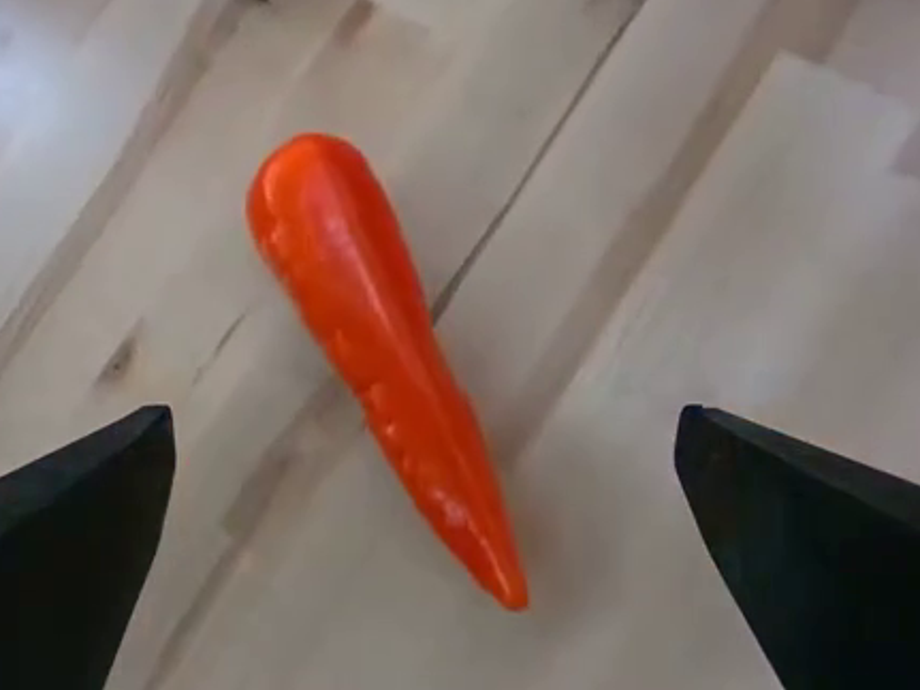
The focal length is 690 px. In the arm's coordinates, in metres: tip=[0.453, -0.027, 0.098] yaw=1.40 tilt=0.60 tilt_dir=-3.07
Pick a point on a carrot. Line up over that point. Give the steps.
Carrot: at (321, 214)
Going straight down, the gripper lands at: (454, 452)
Gap right in the picture ≈ -0.033 m
Gap up in the picture ≈ 0.064 m
Picture right, in the arm's axes = (cos(yaw), sin(yaw)) = (cos(1.40), sin(1.40)) = (0.170, 0.985)
Picture up, in the arm's axes = (-sin(yaw), cos(yaw)) = (-0.985, 0.170)
Move = gap right * picture right + gap up * picture up = -0.033 * (0.170, 0.985) + 0.064 * (-0.985, 0.170) = (-0.069, -0.022) m
New position = tip + move = (0.453, -0.027) + (-0.069, -0.022) = (0.384, -0.049) m
Distance to move = sqrt((-0.069)^2 + (-0.022)^2) = 0.072 m
Lined up to begin with (within 0.02 m)? 0.072 >= 0.02, so no
